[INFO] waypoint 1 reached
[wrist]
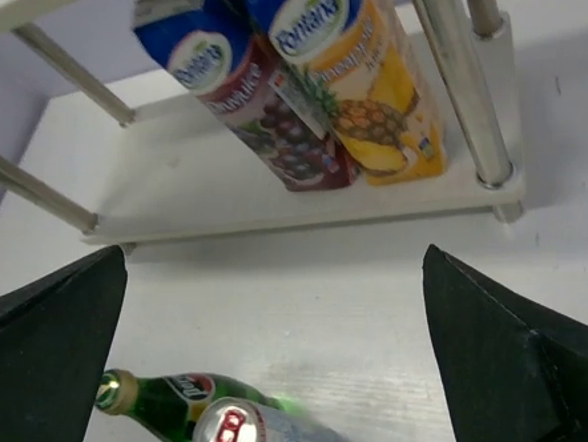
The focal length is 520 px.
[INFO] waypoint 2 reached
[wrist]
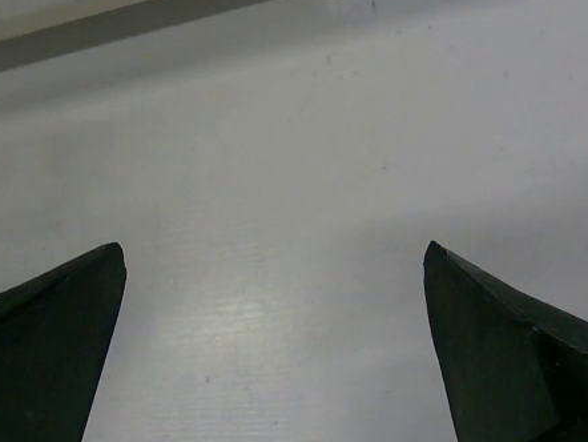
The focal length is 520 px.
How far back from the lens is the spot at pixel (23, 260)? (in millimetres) 348 millimetres.
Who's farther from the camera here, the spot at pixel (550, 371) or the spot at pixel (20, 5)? The spot at pixel (20, 5).
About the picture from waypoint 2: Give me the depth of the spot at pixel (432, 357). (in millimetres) 282 millimetres.
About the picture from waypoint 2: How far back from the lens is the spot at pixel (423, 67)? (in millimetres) 336 millimetres.
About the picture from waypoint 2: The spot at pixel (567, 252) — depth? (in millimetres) 285 millimetres.
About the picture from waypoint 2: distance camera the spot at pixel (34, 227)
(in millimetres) 355 millimetres.
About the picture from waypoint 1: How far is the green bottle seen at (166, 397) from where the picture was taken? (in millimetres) 366 millimetres.
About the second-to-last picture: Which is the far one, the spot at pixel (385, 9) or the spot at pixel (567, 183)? The spot at pixel (567, 183).
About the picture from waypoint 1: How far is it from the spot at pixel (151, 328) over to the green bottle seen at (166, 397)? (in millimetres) 241 millimetres.
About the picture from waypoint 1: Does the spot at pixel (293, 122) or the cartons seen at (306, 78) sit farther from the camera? The spot at pixel (293, 122).
